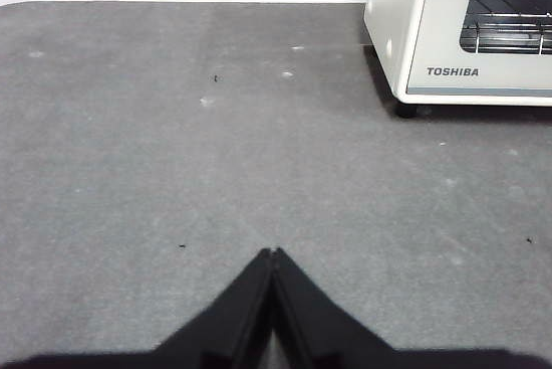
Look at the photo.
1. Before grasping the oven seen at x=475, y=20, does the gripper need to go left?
nope
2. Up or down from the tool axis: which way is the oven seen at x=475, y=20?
For pointing at the oven seen at x=475, y=20, the required vertical shift in the gripper frame is up.
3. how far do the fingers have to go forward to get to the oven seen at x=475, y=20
Ignoring sideways offset, the oven seen at x=475, y=20 is ahead of the fingertips along the approach axis by 25.9 centimetres.
